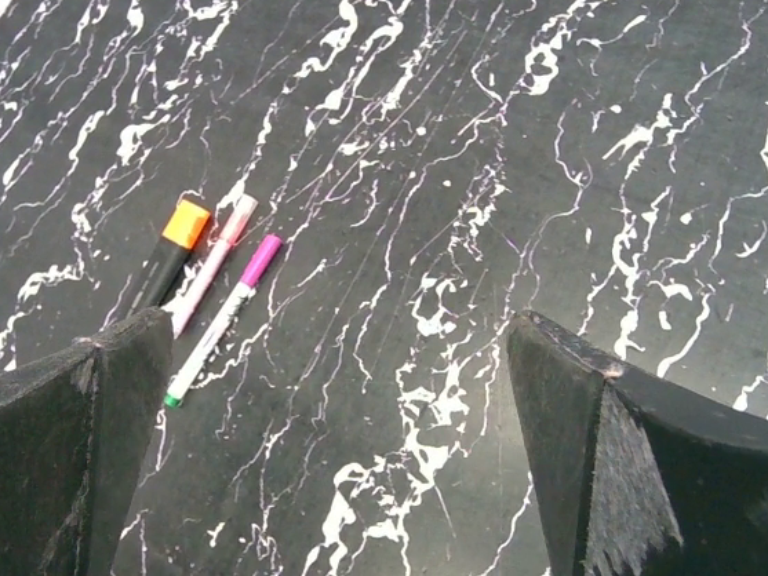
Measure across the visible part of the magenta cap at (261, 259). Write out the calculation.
Physical size: about 4.0 cm
Endpoints: (246, 284), (275, 237)
Apparent size = sqrt((275 - 246)^2 + (284 - 237)^2) = 55 px
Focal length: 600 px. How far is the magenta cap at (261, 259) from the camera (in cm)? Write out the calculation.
Distance from the camera = focal length * physical size / apparent size = 600 * 4.0 / 55 = 43.6 cm
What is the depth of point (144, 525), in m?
0.40
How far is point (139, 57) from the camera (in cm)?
55.5
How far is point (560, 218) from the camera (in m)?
0.39
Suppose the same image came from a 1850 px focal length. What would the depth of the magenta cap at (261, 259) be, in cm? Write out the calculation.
Distance from the camera = focal length * physical size / apparent size = 1850 * 4.0 / 55 = 134.5 cm
